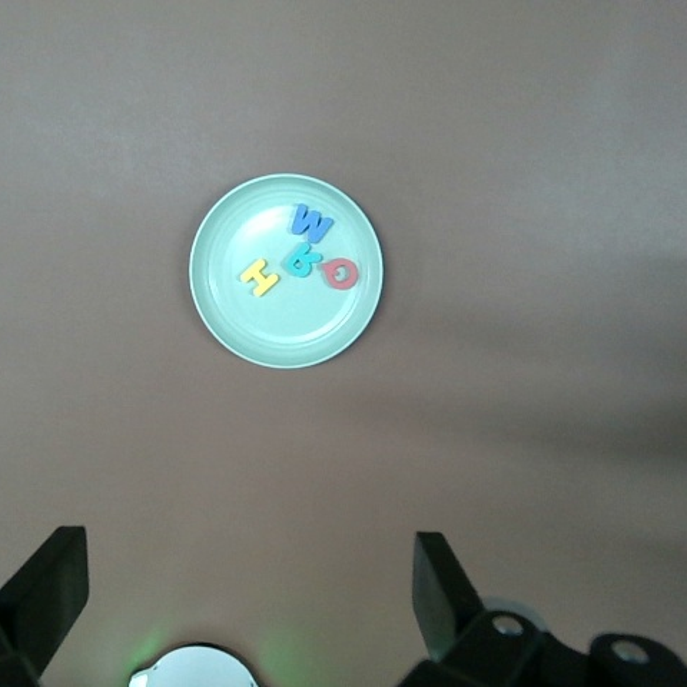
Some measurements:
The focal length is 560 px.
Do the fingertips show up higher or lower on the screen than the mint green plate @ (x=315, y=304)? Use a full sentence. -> The fingertips are lower in the frame.
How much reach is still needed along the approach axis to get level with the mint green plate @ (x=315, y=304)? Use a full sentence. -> Moving straight along its axis, the tool tip reaches the level of the mint green plate @ (x=315, y=304) after 439 millimetres.
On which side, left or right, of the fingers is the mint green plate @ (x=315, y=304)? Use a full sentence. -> From the hand's current position, the mint green plate @ (x=315, y=304) is to the right.
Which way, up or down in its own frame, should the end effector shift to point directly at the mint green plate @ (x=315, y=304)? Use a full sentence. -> For pointing at the mint green plate @ (x=315, y=304), the required vertical shift in the gripper's own frame is up.
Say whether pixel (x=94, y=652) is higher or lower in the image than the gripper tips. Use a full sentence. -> In the image, pixel (x=94, y=652) appears lower than the gripper tips.
